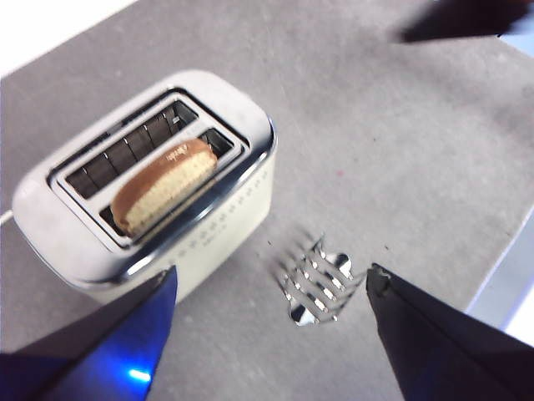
the toaster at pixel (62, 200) separation from fingertips: 29.0 cm
the bread side relative to gripper (left/right): left
camera-to-bread distance: 32.0 cm
